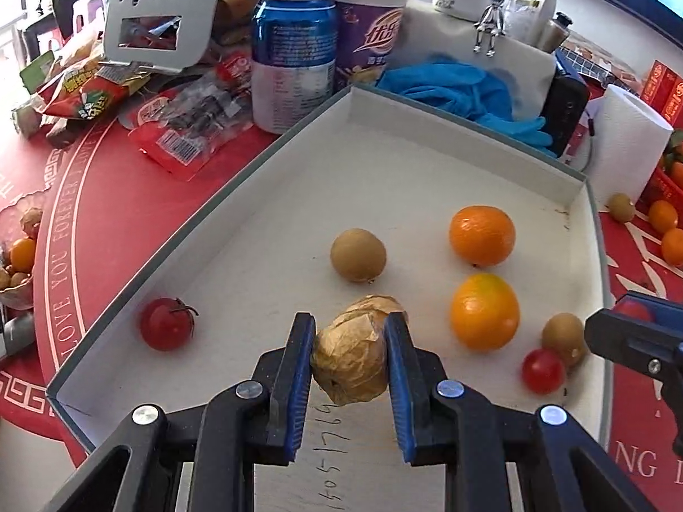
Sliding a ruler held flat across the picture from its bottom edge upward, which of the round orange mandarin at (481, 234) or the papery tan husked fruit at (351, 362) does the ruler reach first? the papery tan husked fruit
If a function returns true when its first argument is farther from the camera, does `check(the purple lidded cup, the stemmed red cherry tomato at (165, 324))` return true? yes
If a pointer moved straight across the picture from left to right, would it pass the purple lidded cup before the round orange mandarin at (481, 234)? yes
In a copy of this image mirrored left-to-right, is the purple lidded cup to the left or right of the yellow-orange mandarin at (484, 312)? right
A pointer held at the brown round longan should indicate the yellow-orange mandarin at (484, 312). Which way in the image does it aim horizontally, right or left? right
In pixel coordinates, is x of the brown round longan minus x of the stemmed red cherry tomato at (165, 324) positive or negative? positive
